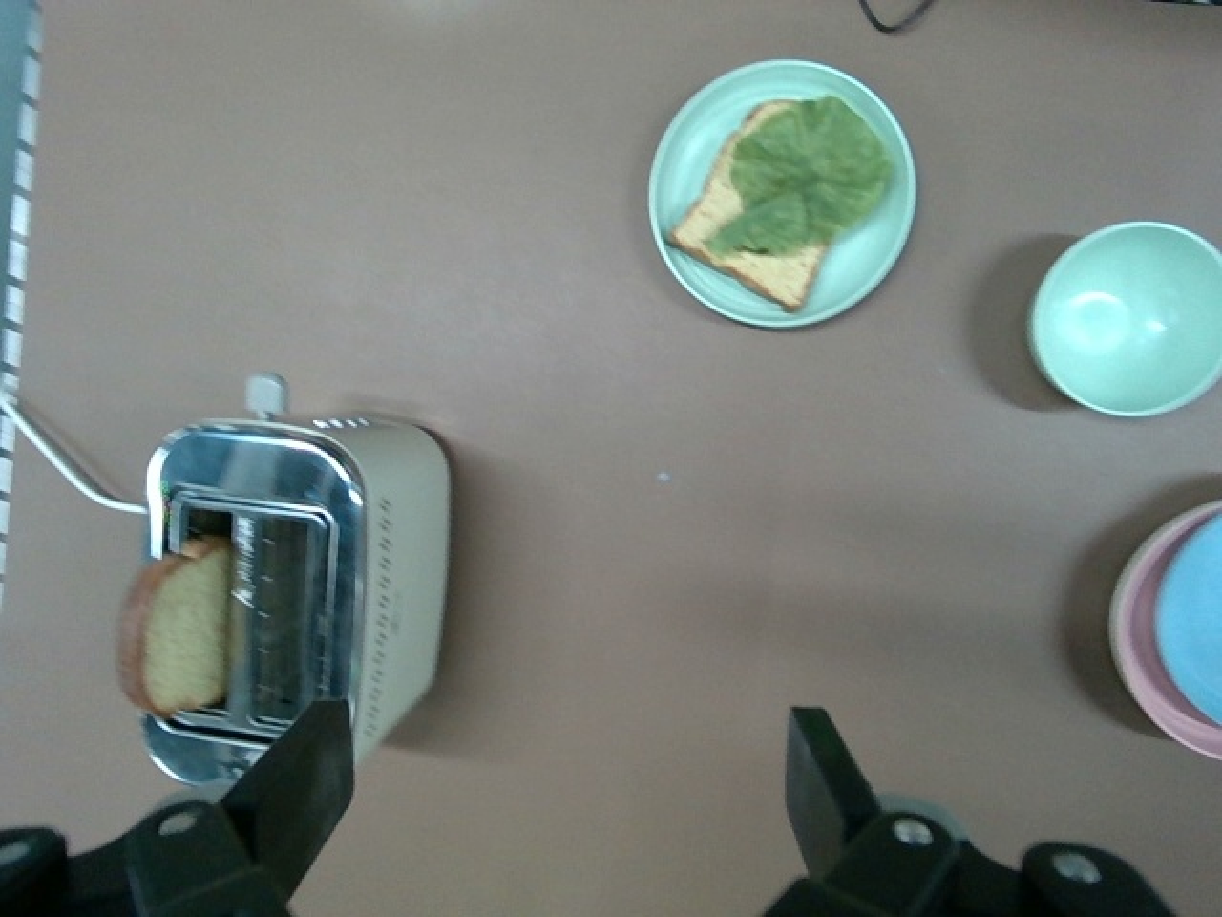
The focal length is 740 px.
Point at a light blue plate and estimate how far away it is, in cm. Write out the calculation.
Location: (860, 258)
Opposite edges: (650, 194), (915, 194)
Span in the image = 915 - 650 = 265 px
Physical span ~ 20.1 cm
Depth = focal length * physical span / span in the image = 740 * 20.1 / 265 = 56.1 cm
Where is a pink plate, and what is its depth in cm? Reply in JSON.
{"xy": [1135, 602], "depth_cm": 54.9}
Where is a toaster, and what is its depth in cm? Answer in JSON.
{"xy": [329, 507], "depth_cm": 46.1}
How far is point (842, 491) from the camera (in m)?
0.60
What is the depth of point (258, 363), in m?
0.65
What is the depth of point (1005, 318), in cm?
57.4
